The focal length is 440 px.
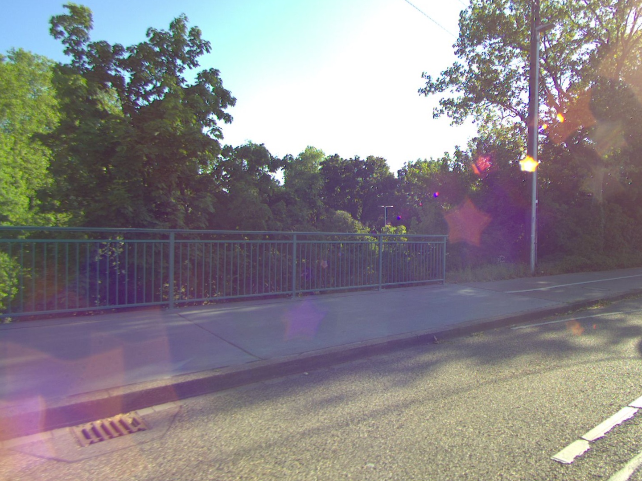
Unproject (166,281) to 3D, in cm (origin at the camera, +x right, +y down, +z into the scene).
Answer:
(-318, 81, 948)

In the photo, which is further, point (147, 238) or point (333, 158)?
point (333, 158)

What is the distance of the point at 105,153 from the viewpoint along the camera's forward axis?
27.8 feet

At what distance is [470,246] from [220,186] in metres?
11.2

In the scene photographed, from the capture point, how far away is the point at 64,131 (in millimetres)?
8671

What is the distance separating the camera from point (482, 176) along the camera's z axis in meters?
18.5

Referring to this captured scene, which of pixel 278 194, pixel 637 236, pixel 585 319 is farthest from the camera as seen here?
pixel 637 236

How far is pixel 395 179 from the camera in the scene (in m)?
60.8

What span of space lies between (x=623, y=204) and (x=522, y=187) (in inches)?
461

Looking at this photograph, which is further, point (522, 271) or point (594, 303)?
point (522, 271)

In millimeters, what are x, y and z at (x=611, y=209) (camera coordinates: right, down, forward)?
(14261, -1493, 20696)

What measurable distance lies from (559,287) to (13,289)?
39.3 feet

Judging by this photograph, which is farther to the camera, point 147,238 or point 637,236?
point 637,236

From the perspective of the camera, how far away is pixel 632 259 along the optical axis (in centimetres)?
2028

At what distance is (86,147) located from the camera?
805 cm

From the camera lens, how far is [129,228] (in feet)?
23.9

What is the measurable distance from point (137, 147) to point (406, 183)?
52.2 metres

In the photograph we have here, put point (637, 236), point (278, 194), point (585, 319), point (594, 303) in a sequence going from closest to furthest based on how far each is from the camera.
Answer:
point (585, 319) < point (594, 303) < point (278, 194) < point (637, 236)

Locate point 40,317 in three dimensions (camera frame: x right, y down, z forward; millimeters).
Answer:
(-4356, 1159, 7283)

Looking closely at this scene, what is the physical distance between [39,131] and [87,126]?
4.06 ft

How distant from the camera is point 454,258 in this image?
17381mm

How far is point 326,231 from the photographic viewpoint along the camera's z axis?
1173 cm

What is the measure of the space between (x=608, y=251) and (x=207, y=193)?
19.0m
